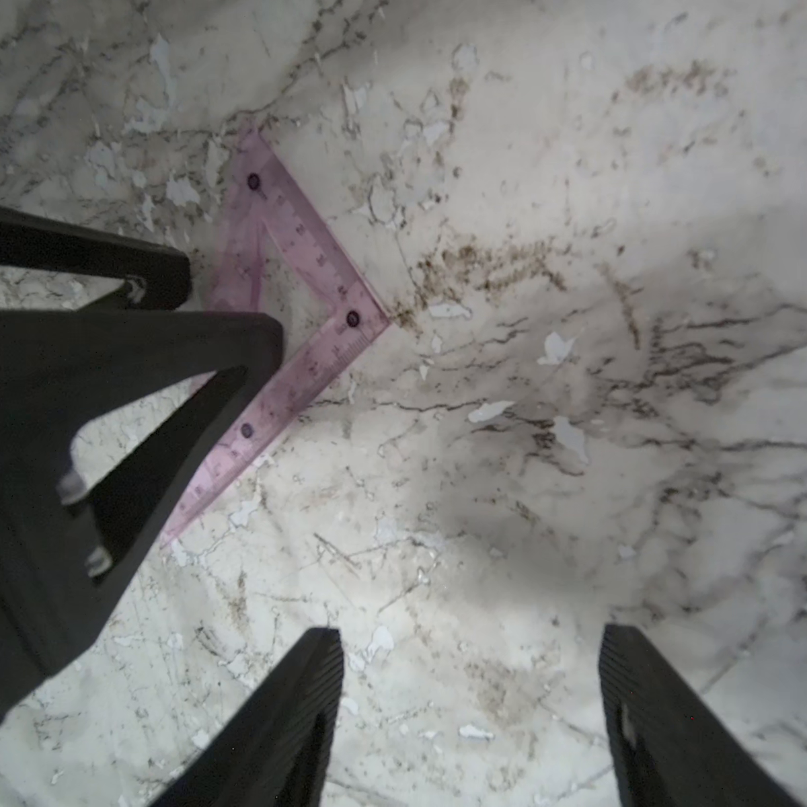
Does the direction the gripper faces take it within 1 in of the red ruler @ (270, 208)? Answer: no
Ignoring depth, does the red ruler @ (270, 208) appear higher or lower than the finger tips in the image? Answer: higher
